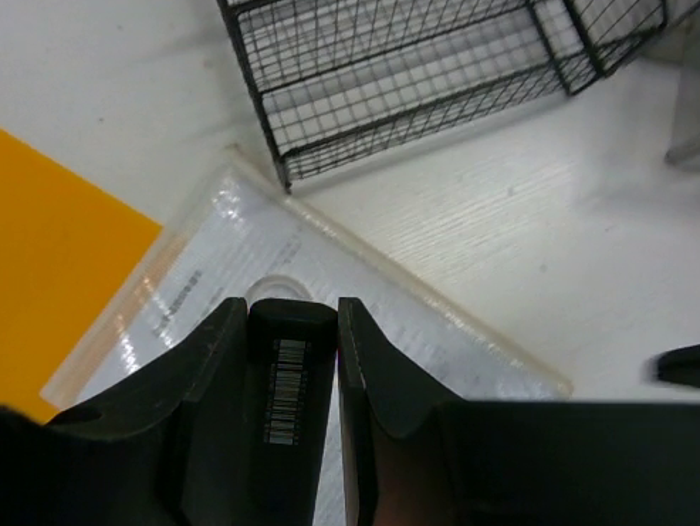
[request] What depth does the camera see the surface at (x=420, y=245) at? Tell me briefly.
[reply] About 43.7cm from the camera.
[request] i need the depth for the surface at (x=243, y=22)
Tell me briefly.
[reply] Somewhere near 44.5cm.
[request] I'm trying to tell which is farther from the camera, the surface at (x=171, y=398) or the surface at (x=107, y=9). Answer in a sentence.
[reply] The farther one is the surface at (x=107, y=9).
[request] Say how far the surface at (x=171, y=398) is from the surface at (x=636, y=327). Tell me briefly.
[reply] About 43.8cm.
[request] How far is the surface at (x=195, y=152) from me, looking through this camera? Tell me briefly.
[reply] Roughly 43.3cm.
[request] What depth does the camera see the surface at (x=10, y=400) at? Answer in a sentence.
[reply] The surface at (x=10, y=400) sits about 40.4cm away.
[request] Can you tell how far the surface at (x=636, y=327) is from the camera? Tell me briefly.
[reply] Approximately 44.0cm.
